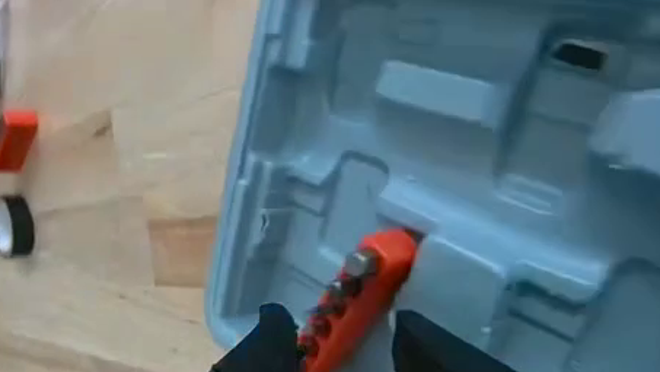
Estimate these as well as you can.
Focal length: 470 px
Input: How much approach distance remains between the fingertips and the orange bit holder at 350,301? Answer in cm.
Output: Around 1.9 cm
